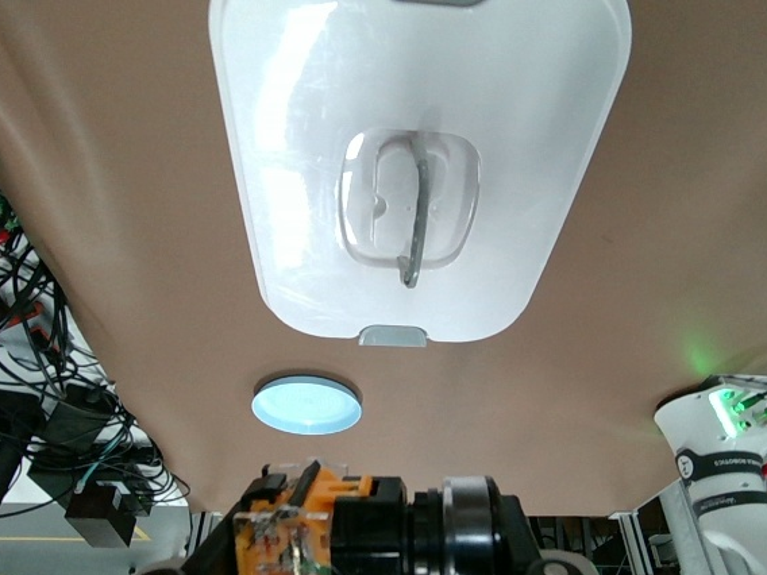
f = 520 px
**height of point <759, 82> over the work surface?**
0.0 cm

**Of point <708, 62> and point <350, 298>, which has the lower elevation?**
Point <708, 62>

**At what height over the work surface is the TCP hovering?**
39.8 cm

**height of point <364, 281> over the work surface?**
15.3 cm

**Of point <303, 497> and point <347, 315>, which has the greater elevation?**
Point <303, 497>

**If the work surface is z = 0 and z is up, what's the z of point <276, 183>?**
15.2 cm

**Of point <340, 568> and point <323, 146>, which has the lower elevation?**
Point <323, 146>

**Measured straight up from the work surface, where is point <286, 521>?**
41.0 cm

